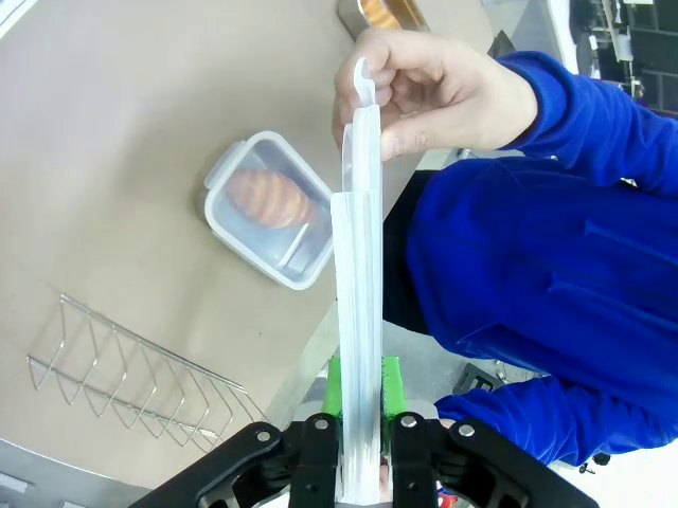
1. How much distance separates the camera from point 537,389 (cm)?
Looks like 45.6 centimetres.
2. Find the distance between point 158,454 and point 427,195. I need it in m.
Looks like 0.615 metres.
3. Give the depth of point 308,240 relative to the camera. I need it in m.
Maybe 0.535 metres.
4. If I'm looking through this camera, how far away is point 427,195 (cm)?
67.6 centimetres, roughly.
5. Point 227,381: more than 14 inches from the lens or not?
Yes.
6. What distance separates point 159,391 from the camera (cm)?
About 44.7 centimetres from the camera.
